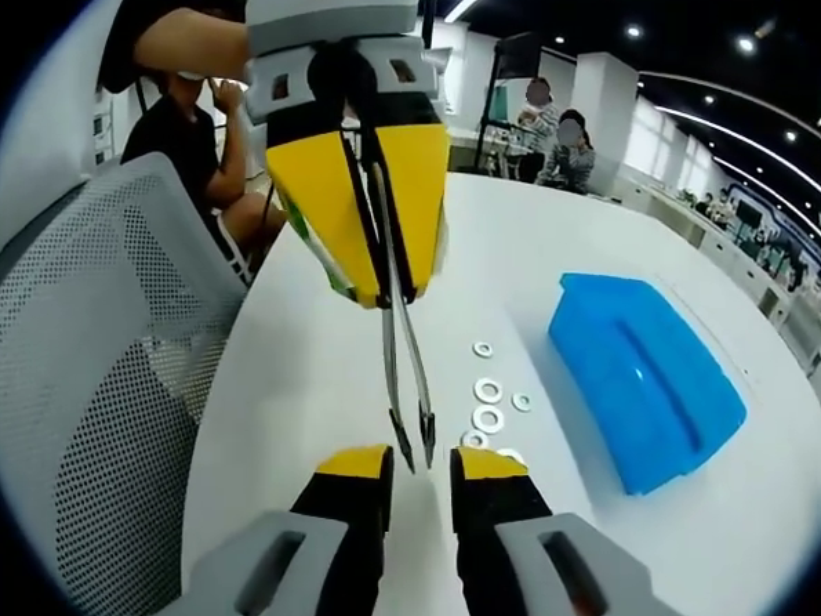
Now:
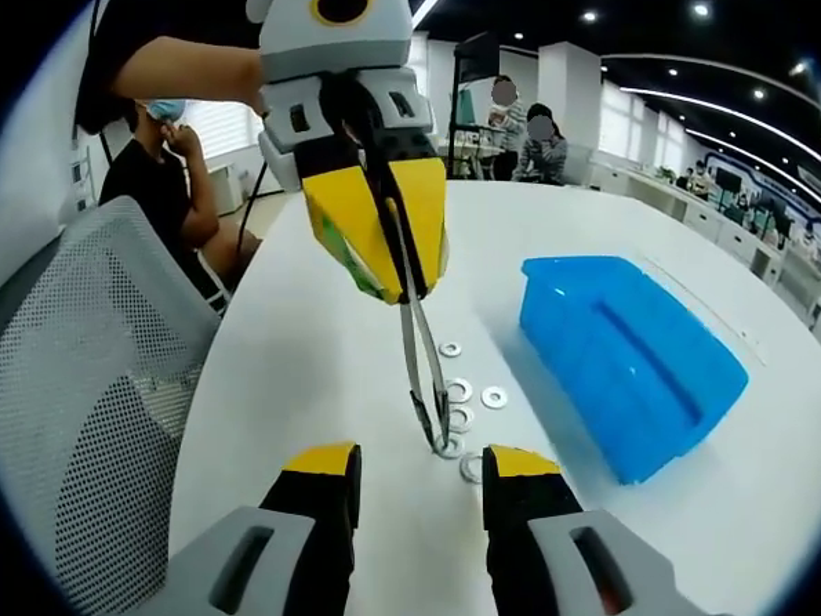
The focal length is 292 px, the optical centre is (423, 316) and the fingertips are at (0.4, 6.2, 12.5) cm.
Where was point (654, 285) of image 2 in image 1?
[674, 313]
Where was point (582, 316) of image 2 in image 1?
[606, 335]
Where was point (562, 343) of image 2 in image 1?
[587, 357]
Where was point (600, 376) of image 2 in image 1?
[618, 393]
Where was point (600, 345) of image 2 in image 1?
[619, 365]
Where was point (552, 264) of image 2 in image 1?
[586, 280]
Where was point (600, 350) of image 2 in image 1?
[619, 369]
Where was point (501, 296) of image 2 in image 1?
[535, 304]
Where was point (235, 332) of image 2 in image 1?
[256, 313]
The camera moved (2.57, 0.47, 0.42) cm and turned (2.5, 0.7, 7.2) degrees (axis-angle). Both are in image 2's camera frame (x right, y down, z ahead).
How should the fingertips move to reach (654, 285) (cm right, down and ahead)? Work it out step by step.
In image 1: (674, 313)
Lens distortion: too large to triangulate
Depth by eye ≈ 18.9 cm
Right of the camera ≈ 19.5 cm
Down from the camera ≈ -2.6 cm
From the fingertips = (right, down, depth) - fingertips = (19.5, -2.6, 18.9) - (0.4, 6.2, 12.5) = (19.1, -8.8, 6.4) cm
If I closed now, would that point be between the fingertips? no
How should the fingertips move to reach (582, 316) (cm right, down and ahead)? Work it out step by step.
In image 1: (606, 335)
Lens distortion: too large to triangulate
Depth by eye ≈ 14.7 cm
Right of the camera ≈ 9.0 cm
Down from the camera ≈ 0.0 cm
From the fingertips = (right, down, depth) - fingertips = (9.0, 0.0, 14.7) - (0.4, 6.2, 12.5) = (8.6, -6.2, 2.2) cm
If I closed now, would that point be between the fingertips? no
